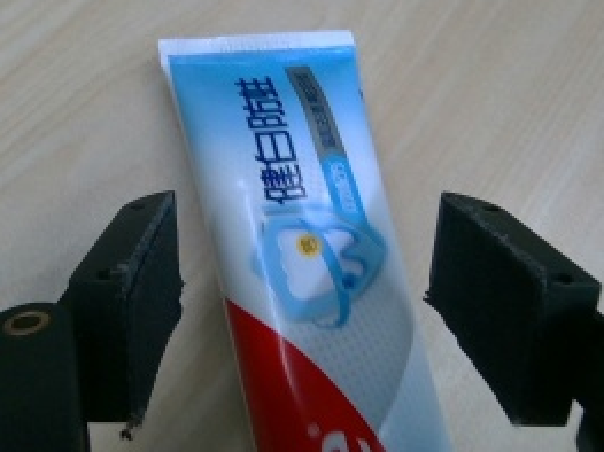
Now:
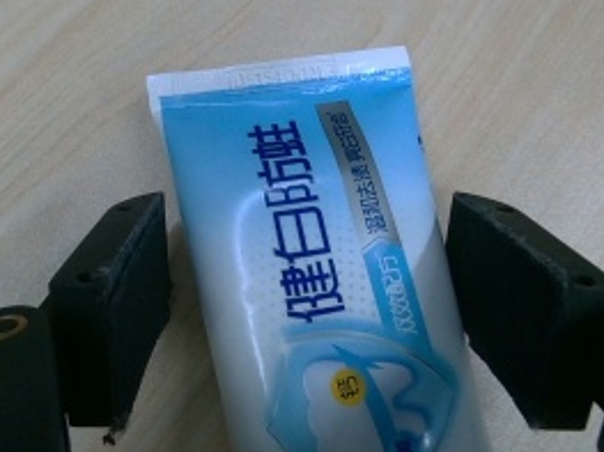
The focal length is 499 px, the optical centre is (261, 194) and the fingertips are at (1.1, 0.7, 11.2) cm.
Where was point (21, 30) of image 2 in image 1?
[44, 11]
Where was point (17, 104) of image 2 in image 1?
[40, 66]
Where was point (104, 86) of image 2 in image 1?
[112, 54]
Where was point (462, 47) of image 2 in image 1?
[385, 34]
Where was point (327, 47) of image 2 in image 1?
[290, 28]
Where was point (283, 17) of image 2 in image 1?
[252, 8]
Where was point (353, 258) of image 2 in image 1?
[312, 164]
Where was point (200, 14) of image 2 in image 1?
[189, 4]
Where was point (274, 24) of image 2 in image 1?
[245, 13]
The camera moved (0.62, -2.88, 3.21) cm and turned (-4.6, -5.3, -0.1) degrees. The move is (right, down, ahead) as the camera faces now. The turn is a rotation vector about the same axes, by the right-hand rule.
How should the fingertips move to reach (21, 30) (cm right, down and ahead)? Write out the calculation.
In image 1: (44, 11)
Lens distortion: small
Without the rotation = (44, 11) rotated by (4.6, 5.3, 0.1) degrees = (91, -29)
Parallax in x = 91 - 21 = 70 px
Pixels from centre = 91 - 261 = -170 px
Depth = (focal length * move right - pixels from centre * move ahead) / parallax = (499 * 0.62 - (-170) * 3.21) / 70 = (309.38 - (-545.7)) / 70 = 855.08 / 70 = 12.2 cm
Right of the camera = (x - centre x) * depth / focal length = (21 - 261) * 12.2 / 499 = -5.9 cm
Down from the camera = (y - centre y) * depth / focal length = (30 - 194) * 12.2 / 499 = -4.0 cm
Offset = (right, down, depth) - fingertips = (-5.9, -4.0, 12.2) - (1.1, 0.7, 11.2) = (-7.0, -4.7, 1.0) cm
Is that point where the fingertips would close? no
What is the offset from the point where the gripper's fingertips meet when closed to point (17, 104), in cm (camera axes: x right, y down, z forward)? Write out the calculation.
In image 1: (40, 66)
Lens distortion: small
Without the rotation = (40, 66) rotated by (4.6, 5.3, 0.1) degrees = (89, 27)
Parallax in y = 27 - 104 = -77 px
Pixels from centre = 27 - 194 = -167 px
Depth = (focal length * move down - pixels from centre * move ahead) / parallax = (499 * (-2.88) - (-167) * 3.21) / (-77) = (-1437.12 - (-536.07)) / (-77) = -901.05 / (-77) = 11.7 cm
Right of the camera = (x - centre x) * depth / focal length = (17 - 261) * 11.7 / 499 = -5.7 cm
Down from the camera = (y - centre y) * depth / focal length = (104 - 194) * 11.7 / 499 = -2.1 cm
Offset = (right, down, depth) - fingertips = (-5.7, -2.1, 11.7) - (1.1, 0.7, 11.2) = (-6.8, -2.8, 0.5) cm
Is that point where the fingertips would close? no
